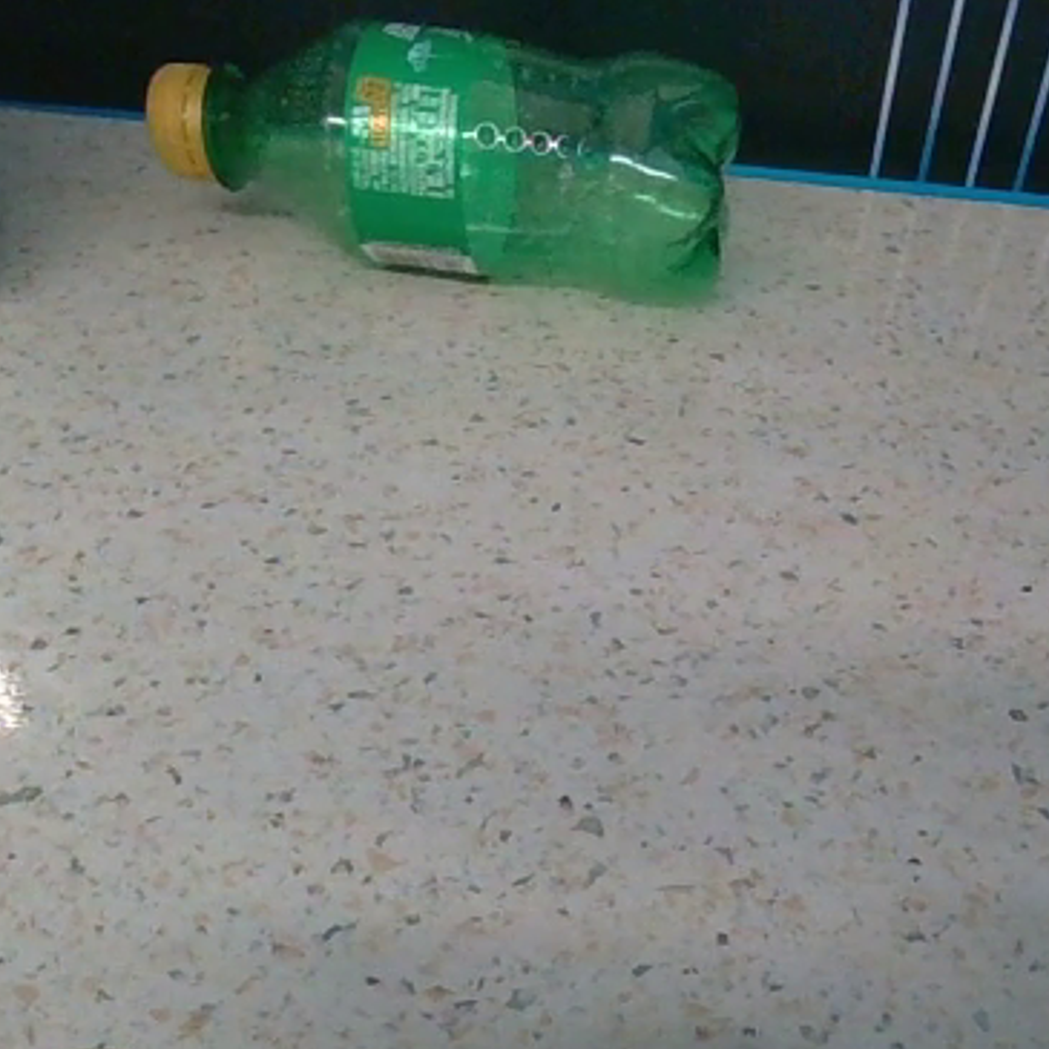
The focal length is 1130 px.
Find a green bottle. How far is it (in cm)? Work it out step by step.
Pixel: (449, 150)
Endpoints: (148, 111), (723, 188)
Size in the image = √((723 - 148)² + (188 - 111)²) = 580 px
Physical size ≈ 15.8 cm
Depth = focal length · physical size / size in the image = 1130 · 15.8 / 580 = 30.8 cm
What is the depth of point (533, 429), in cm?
28.3
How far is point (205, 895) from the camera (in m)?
0.188
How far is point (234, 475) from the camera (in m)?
0.262
